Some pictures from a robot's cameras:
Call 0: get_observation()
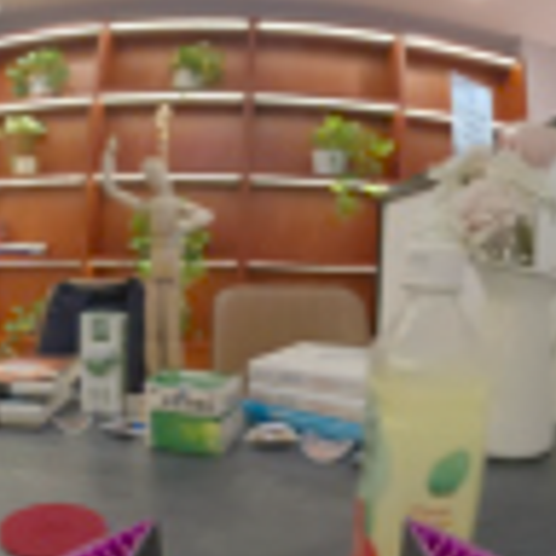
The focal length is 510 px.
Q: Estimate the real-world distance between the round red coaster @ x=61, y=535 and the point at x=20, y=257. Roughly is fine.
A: about 2.6 m
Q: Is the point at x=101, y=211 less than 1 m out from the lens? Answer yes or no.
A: no
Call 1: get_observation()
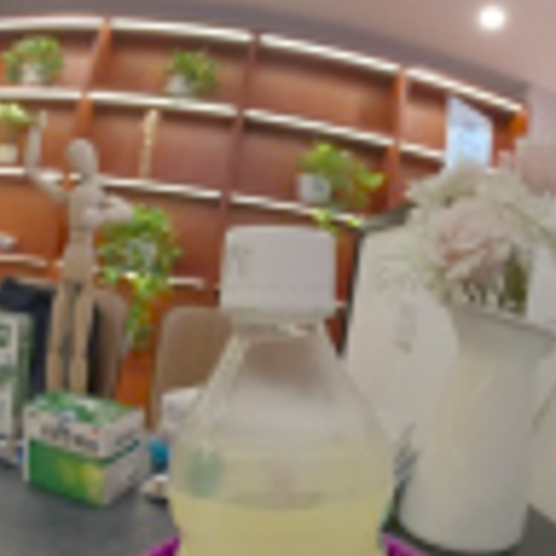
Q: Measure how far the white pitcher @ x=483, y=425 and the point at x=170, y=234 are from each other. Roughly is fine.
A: about 2.0 m
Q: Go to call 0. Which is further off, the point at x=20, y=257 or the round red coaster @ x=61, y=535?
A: the point at x=20, y=257
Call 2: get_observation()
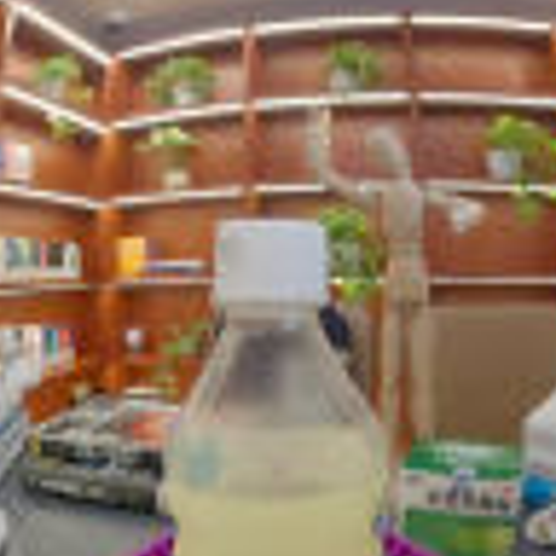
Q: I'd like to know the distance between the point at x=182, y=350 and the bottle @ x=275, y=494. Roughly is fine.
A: about 2.5 m
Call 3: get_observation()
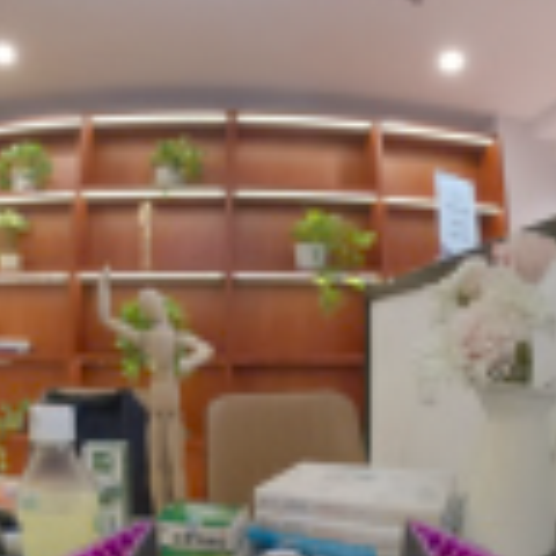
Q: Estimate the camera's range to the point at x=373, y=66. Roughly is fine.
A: about 2.4 m
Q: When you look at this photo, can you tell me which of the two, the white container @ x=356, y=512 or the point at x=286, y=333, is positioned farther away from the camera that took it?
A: the point at x=286, y=333
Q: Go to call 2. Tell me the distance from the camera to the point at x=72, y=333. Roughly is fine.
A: about 2.7 m
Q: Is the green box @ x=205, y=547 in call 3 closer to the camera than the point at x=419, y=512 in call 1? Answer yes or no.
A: no
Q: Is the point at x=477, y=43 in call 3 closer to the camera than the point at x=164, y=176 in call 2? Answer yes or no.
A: yes
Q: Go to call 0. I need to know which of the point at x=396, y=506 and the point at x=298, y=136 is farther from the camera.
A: the point at x=298, y=136
